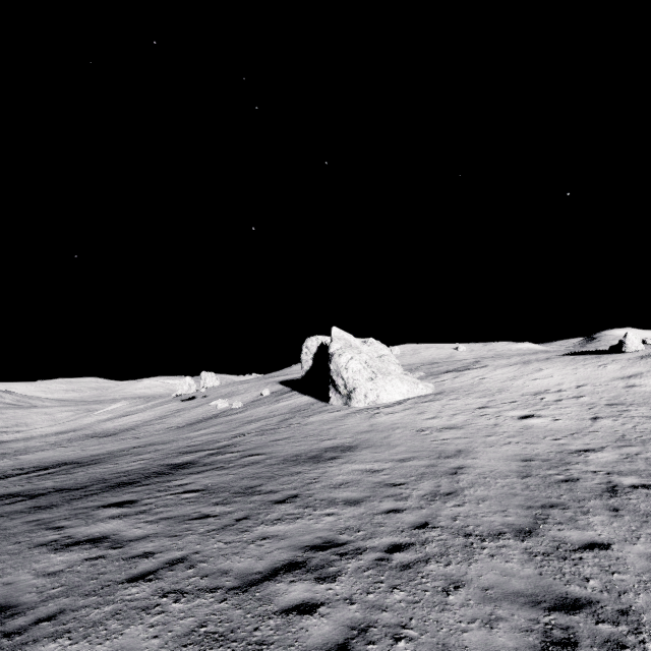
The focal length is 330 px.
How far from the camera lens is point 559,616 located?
4.54 m

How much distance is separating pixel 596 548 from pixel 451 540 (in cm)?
267

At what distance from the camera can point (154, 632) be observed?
4.59 metres

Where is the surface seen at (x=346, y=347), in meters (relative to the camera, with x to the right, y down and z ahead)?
(1.95, 2.04, 30.38)

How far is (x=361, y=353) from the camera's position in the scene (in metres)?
29.9

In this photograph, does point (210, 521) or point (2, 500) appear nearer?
point (210, 521)

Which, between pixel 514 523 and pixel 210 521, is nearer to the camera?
pixel 514 523

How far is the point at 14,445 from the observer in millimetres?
51406

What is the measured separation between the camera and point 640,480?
31.4 feet

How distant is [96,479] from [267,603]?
49.0ft

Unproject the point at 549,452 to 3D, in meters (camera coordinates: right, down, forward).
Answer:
(8.73, 4.93, 12.66)

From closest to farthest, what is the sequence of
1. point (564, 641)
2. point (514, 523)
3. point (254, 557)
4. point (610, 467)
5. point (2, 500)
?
point (564, 641), point (254, 557), point (514, 523), point (610, 467), point (2, 500)

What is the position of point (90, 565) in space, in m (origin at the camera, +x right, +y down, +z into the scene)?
(-4.88, 4.96, 6.75)

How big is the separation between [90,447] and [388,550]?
133 feet

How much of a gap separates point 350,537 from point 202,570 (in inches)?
119

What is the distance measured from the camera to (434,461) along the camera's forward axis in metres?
12.4

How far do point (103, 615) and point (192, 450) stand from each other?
16.6 metres

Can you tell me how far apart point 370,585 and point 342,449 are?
1013 cm

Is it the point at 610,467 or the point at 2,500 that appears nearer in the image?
the point at 610,467

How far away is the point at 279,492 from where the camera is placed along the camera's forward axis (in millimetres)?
10391

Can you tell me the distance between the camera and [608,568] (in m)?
5.64

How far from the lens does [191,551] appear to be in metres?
6.94

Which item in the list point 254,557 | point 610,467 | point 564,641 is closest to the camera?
point 564,641
